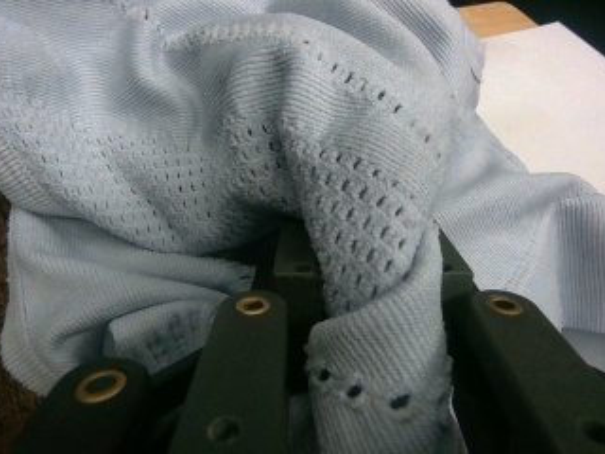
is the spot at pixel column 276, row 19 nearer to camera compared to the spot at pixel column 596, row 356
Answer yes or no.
yes
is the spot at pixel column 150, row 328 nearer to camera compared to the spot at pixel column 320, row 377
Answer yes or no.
no
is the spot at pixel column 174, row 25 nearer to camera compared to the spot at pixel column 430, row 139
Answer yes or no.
no
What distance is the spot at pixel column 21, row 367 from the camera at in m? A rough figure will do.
0.10
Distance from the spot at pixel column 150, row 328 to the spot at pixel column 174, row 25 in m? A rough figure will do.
0.08
